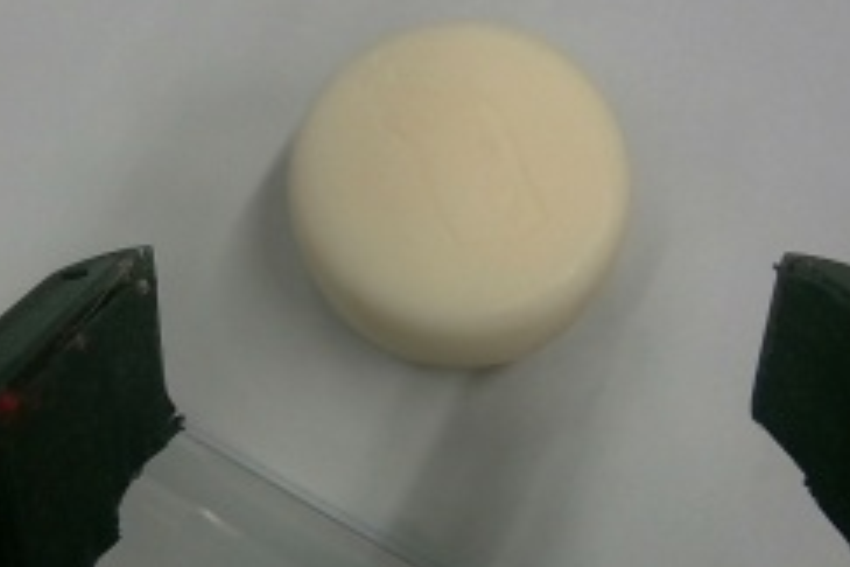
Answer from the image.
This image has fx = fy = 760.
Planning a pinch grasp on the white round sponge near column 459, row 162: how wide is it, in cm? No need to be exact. 6 cm
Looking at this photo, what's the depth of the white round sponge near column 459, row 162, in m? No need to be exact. 0.14 m
